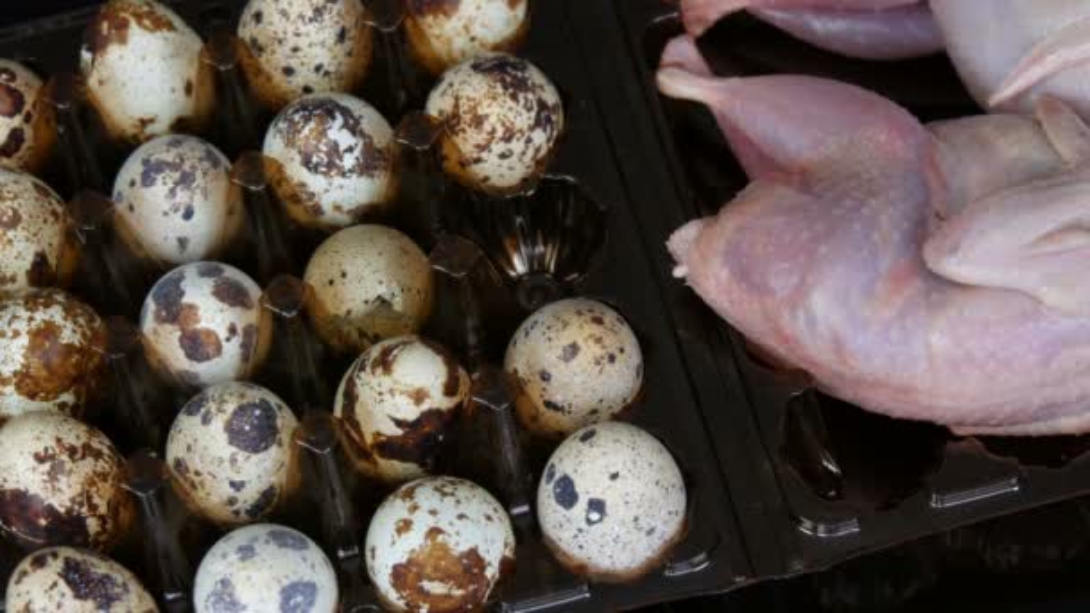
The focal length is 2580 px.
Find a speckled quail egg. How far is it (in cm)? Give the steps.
Pixel: (612, 502)
Edges: (610, 581), (614, 422)
Size in pixels = sqrt((614 - 610)**2 + (581 - 422)**2) = 159 px
Physical size ~ 2.8 cm
Depth = focal length * physical size / size in pixels = 2580 * 2.8 / 159 = 45.4 cm
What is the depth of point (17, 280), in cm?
48.6
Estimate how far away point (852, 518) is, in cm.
46.6
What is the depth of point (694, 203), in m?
0.508
